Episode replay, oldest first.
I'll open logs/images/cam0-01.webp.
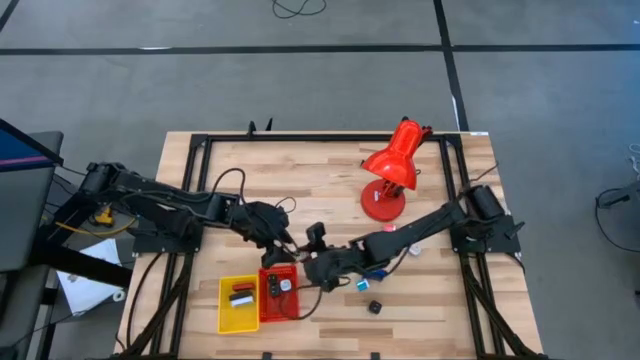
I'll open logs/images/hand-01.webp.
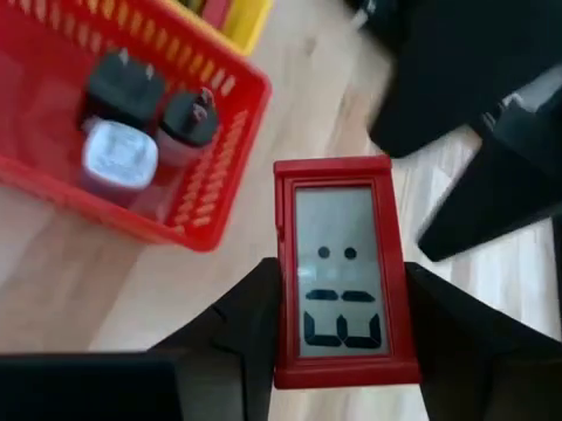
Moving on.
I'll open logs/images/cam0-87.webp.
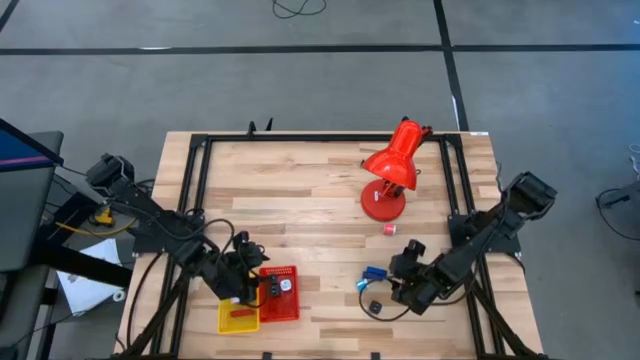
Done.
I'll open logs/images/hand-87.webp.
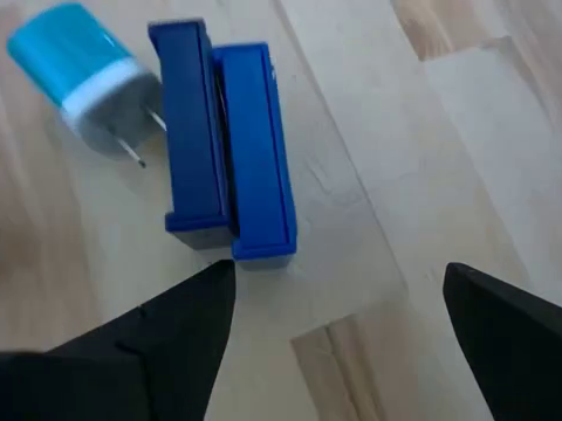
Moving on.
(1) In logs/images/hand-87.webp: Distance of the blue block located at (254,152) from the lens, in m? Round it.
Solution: Somewhere near 0.11 m.
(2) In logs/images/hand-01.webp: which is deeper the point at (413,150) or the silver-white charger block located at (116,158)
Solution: The silver-white charger block located at (116,158), I'd say.
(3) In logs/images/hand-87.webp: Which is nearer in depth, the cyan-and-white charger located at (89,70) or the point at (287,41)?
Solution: The cyan-and-white charger located at (89,70) is the nearer one.
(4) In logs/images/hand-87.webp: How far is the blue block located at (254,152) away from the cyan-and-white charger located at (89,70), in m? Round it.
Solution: Around 0.05 m.
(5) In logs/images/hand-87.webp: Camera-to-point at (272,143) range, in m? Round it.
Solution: Maybe 0.11 m.
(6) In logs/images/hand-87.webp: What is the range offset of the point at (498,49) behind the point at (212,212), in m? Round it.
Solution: 0.05 m more distance.
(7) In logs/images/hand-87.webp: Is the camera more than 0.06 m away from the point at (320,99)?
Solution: Yes
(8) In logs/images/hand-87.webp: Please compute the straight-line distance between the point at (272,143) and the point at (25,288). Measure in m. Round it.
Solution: Around 0.09 m, point to point.
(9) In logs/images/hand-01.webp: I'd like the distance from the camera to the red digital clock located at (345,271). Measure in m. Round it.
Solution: I'd estimate 0.09 m.
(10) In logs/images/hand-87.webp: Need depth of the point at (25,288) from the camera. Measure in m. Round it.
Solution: 0.13 m, roughly.
